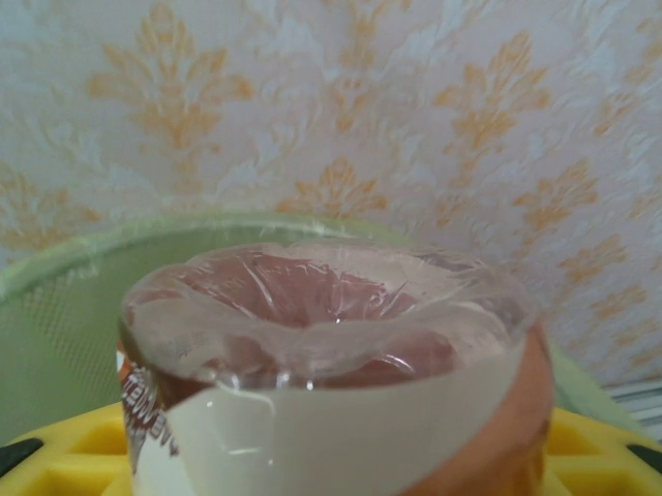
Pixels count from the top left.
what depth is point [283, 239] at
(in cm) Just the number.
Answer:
20
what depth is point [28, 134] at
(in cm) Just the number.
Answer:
16
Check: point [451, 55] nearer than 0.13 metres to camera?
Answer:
No.
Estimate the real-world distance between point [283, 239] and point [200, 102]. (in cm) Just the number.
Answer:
7
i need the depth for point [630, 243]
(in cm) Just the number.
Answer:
30
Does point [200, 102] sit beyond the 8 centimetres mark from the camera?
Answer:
Yes.
